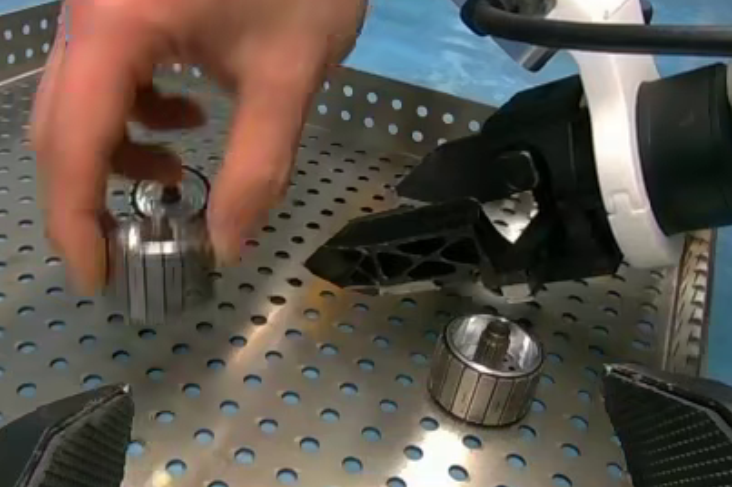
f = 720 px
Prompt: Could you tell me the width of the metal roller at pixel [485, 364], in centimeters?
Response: About 3.3 cm across.

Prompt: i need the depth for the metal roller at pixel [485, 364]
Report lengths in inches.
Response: About 8.9 in.

